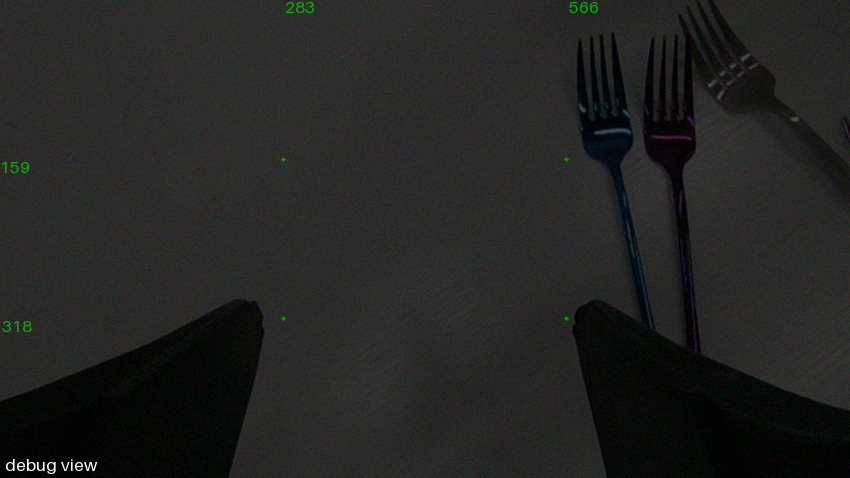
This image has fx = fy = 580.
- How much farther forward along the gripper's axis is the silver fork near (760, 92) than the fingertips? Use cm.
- 14.8 cm
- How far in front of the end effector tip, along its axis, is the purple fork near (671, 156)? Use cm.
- 12.4 cm
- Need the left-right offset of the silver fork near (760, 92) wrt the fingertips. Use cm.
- Right by 16.0 cm
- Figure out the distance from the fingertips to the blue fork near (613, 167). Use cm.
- 16.6 cm
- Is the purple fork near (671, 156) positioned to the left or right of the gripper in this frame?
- Right
